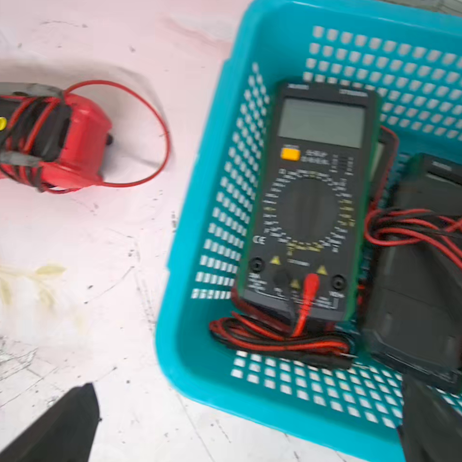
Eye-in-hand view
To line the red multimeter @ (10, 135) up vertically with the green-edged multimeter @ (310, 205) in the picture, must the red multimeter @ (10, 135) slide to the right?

yes

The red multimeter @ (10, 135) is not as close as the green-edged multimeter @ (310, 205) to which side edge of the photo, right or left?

right

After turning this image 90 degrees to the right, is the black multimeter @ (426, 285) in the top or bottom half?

bottom

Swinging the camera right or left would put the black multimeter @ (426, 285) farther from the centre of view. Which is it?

left

